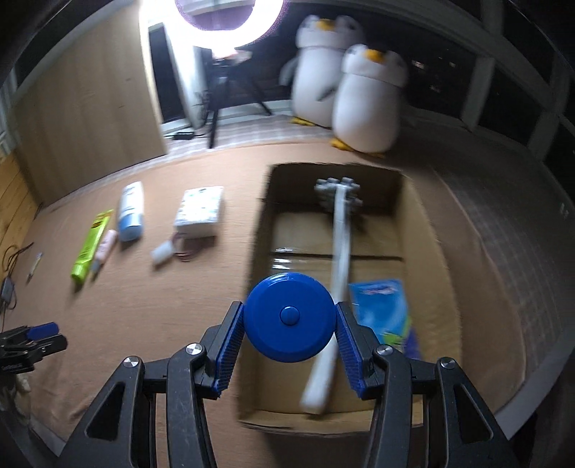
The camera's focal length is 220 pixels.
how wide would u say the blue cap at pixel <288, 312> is roughly 4.6 centimetres
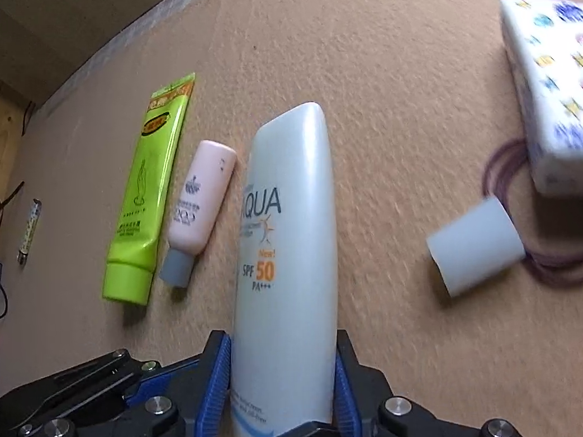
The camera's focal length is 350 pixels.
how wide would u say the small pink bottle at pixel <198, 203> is roughly 2.1 centimetres
